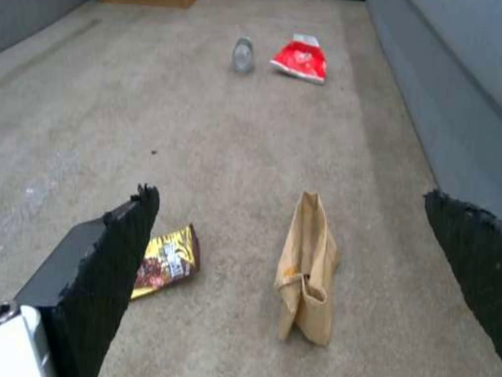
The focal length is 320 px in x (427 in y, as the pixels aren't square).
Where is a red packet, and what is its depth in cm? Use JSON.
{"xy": [300, 59], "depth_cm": 93.1}
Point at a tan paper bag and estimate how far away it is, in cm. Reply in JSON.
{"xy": [309, 260], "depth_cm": 45.0}
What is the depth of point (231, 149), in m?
0.69
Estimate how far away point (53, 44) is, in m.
1.06
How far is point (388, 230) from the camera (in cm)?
54.1
